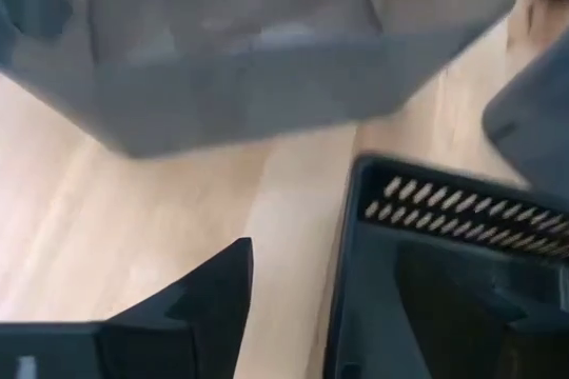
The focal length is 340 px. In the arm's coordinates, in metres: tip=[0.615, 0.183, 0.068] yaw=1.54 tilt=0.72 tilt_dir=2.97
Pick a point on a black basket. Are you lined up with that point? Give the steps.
Black basket: pixel (526, 243)
Where the gripper would land if it went straight down: (301, 272)
Gap right in the picture ≈ 0.117 m
Gap up in the picture ≈ 0.016 m
Picture right, in the arm's axes = (cos(yaw), sin(yaw)) = (cos(1.54), sin(1.54)) = (0.031, 1.000)
Picture up, in the arm's axes = (-sin(yaw), cos(yaw)) = (-1.000, 0.031)
Move = gap right × picture right + gap up × picture up = 0.117 × (0.031, 1.000) + 0.016 × (-1.000, 0.031) = (-0.012, 0.117) m
New position = tip + move = (0.615, 0.183) + (-0.012, 0.117) = (0.603, 0.300) m
Length of the move = √((-0.012)² + 0.117²) = 0.118 m
Lined up (within 0.02 m)? 0.118 ≥ 0.02, so no
